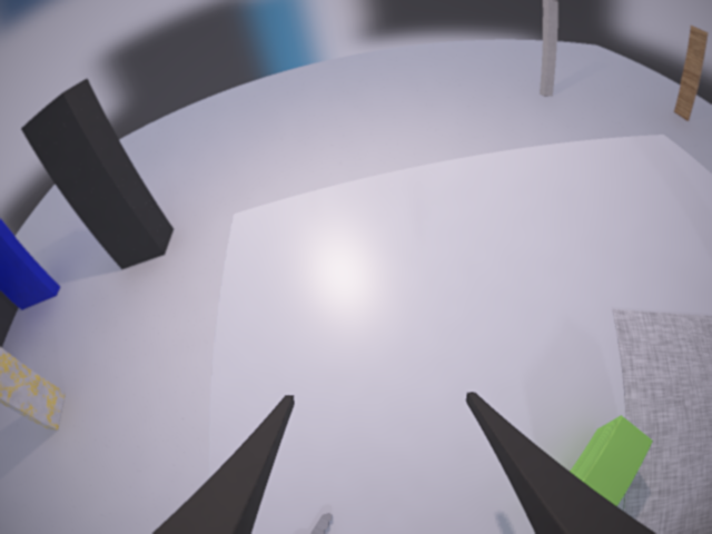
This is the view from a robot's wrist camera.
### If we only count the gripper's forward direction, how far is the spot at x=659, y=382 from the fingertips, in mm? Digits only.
14

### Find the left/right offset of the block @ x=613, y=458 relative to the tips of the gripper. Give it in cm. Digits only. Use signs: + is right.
+12.7

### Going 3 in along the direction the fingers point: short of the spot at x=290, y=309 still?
Yep

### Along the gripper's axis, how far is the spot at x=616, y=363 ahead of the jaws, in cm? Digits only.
3.8

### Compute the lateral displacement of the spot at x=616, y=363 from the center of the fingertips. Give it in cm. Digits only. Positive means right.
+17.9

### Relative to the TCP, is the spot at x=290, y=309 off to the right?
Nope

